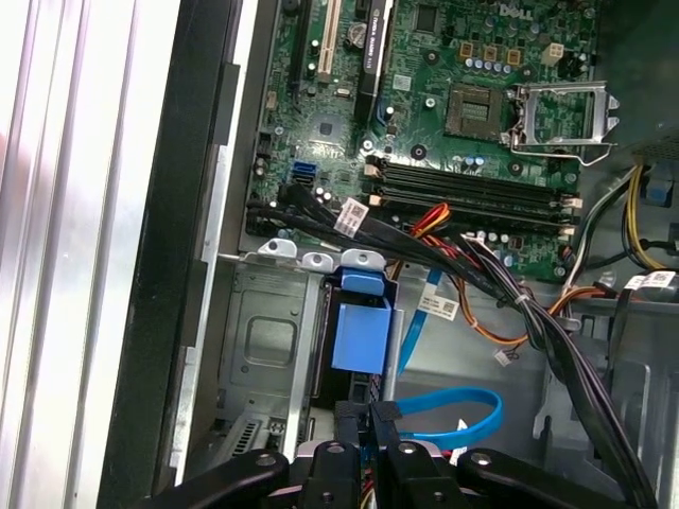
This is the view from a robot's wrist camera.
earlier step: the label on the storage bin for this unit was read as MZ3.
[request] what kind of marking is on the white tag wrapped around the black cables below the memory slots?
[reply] it has a square black and white code printed on it.
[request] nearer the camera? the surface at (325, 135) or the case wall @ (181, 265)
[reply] The case wall @ (181, 265).
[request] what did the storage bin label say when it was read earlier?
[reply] it said MZ3
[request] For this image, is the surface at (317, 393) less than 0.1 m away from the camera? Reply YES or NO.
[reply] NO.
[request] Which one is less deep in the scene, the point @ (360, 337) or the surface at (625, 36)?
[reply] The point @ (360, 337).
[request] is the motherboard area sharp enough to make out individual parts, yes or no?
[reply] yes
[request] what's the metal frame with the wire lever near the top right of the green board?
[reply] it's the cpu socket's retention bracket.
